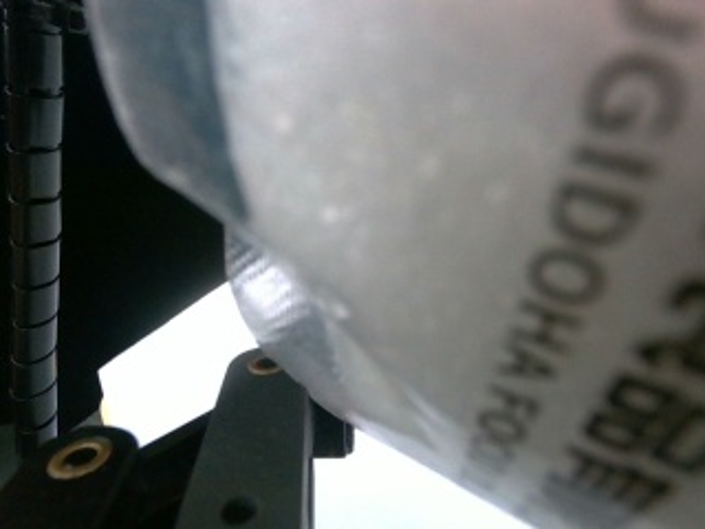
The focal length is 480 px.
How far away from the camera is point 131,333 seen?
433mm

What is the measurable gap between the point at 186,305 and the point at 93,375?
96 millimetres

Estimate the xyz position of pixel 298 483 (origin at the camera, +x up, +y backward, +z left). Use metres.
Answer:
(-0.031, -0.069, 0.008)

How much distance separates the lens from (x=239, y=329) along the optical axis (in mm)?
377

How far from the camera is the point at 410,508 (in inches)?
9.08

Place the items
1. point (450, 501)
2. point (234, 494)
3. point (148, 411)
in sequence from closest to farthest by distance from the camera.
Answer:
1. point (234, 494)
2. point (450, 501)
3. point (148, 411)

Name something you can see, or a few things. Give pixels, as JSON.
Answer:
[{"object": "translucent jar wall", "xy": [483, 221]}]

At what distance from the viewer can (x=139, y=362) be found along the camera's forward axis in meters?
0.396

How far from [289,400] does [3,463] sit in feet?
0.796

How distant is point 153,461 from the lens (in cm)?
8.0

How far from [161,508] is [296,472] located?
25mm

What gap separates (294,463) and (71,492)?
0.101 feet

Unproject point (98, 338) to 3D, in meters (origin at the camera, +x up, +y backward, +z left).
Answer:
(-0.063, -0.421, 0.218)

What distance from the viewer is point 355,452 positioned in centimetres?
26.3

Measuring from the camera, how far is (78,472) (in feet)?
0.236

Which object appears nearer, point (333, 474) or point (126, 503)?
point (126, 503)

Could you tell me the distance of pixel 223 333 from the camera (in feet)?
1.252

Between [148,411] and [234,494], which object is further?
[148,411]
